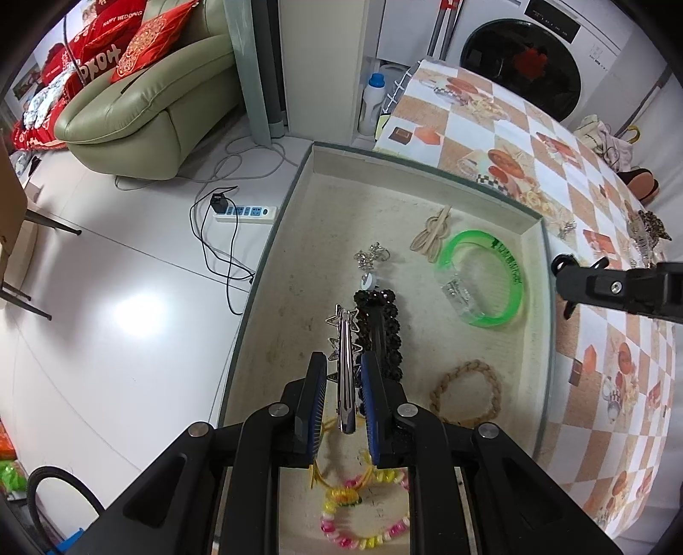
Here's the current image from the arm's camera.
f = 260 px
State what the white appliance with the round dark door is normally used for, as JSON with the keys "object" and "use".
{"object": "washing machine", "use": "washing clothes"}
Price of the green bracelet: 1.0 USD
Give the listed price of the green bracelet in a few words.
1.0 USD
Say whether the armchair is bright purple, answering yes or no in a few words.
No, it isn't.
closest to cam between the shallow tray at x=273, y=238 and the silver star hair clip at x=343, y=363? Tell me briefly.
The silver star hair clip, it seems.
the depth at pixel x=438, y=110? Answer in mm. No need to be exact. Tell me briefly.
Depth: 257 mm.
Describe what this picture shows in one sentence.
A black gripper reaches over a shallow tray of hair accessories and bracelets, next to a table with a patterned checked cloth, with an armchair and a washing machine in the background.
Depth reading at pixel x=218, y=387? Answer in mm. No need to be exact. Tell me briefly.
The depth is 669 mm.
